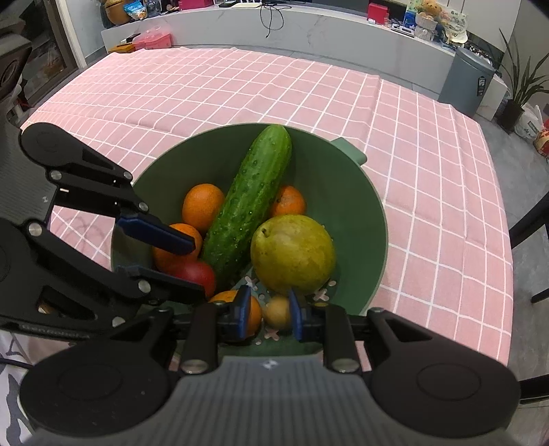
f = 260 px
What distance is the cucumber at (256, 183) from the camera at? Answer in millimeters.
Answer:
Maybe 199 mm.
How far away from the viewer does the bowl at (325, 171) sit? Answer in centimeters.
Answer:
22.0 cm or so.
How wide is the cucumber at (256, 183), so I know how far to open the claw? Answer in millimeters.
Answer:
35 mm
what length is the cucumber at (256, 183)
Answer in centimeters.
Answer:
Looks like 13.7 cm.
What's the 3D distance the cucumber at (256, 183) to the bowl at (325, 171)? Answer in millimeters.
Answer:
That's roughly 64 mm.
